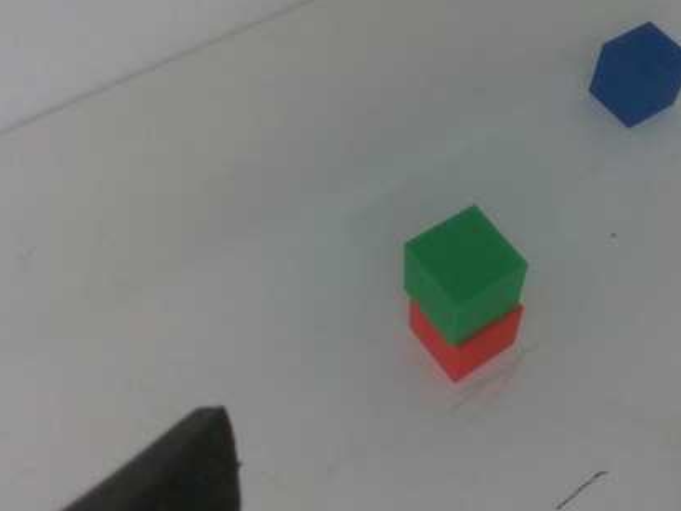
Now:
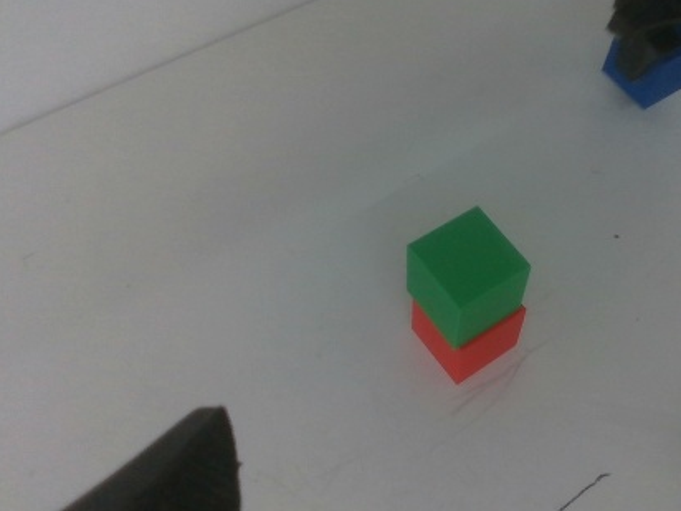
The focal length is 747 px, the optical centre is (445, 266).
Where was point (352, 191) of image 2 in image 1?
[350, 190]
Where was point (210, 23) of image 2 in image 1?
[208, 23]
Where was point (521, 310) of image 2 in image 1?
[518, 308]
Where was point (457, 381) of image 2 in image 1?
[454, 379]
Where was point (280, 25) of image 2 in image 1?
[277, 25]
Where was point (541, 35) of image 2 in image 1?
[538, 34]
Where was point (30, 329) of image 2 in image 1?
[28, 329]
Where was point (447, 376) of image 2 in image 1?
[444, 374]
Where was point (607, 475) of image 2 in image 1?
[605, 473]
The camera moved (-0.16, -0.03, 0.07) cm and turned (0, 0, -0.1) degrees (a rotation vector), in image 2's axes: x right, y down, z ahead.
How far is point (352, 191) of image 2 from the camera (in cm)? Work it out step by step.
Same point in image 1: (350, 190)
Lens distortion: small
With the camera's turn undone = (350, 190) rotated by (0, 0, 0.1) degrees = (350, 190)
Shift in x = 350 - 352 = -2 px, too small to triangulate
Depth by eye ≈ 59.2 cm
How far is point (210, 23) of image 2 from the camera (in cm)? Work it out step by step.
Same point in image 1: (208, 23)
Lens distortion: small
With the camera's turn undone = (208, 23) rotated by (0, 0, 0.1) degrees = (208, 23)
Shift in x = 208 - 210 = -2 px, too small to triangulate
Depth by eye ≈ 63.0 cm
